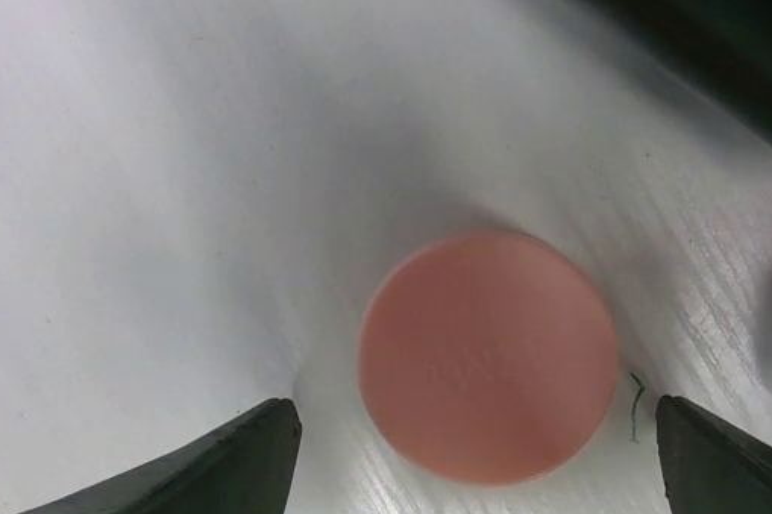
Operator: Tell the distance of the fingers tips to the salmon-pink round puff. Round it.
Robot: 2 cm
